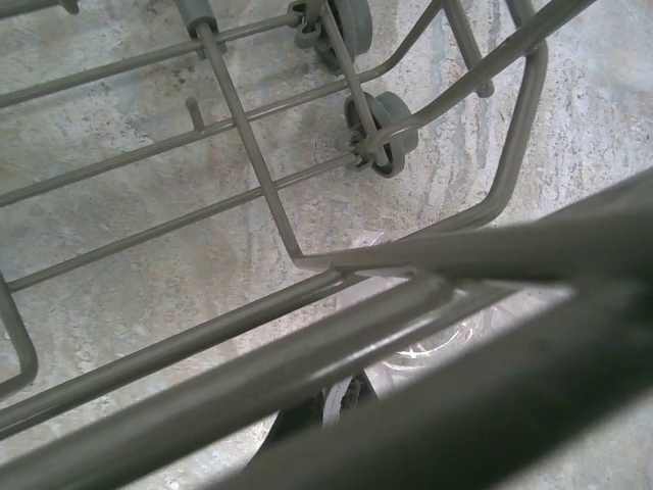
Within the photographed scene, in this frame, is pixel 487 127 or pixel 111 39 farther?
pixel 487 127

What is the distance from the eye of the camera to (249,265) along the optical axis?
0.168 m

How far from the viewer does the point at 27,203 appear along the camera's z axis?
0.500 ft

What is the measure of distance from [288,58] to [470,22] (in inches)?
3.72

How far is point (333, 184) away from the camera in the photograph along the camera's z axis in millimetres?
177

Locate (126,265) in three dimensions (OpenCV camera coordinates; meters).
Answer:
(-0.079, 0.008, 0.158)

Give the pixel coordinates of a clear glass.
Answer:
(423,342)

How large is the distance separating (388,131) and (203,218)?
0.269 feet

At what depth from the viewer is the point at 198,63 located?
16.8 centimetres

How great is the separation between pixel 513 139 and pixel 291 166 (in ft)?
0.340

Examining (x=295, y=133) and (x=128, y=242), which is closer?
(x=128, y=242)

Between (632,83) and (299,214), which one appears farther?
(632,83)

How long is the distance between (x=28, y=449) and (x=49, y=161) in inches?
4.30

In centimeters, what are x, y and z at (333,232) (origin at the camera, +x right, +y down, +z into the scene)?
(0.3, -0.6, 17.6)

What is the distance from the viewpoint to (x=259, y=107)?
168 mm

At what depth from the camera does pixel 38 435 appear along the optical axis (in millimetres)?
149

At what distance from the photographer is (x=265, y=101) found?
0.173 metres

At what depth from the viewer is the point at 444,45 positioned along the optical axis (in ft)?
0.630
